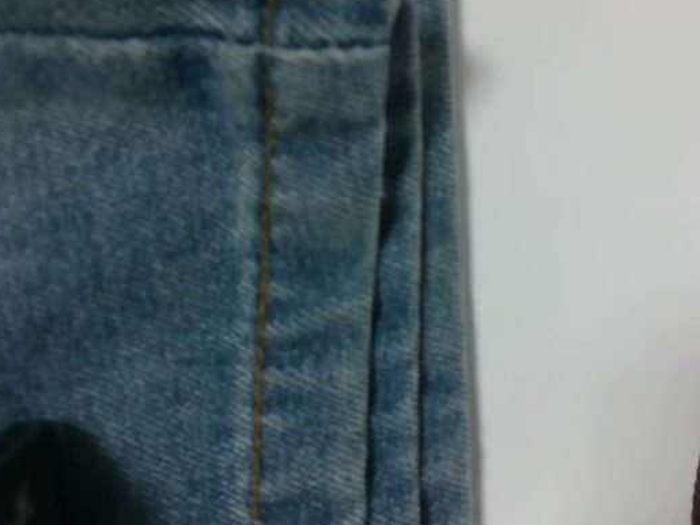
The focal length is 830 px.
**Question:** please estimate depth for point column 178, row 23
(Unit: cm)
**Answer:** approximately 10.7 cm

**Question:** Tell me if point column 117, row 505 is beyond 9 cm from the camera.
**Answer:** yep

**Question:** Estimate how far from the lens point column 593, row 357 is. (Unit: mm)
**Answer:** approximately 141 mm

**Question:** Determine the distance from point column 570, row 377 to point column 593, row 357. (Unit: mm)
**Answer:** approximately 5 mm

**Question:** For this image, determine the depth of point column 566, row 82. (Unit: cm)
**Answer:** approximately 14.0 cm

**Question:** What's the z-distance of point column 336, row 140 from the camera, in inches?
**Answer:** approximately 4.6 in

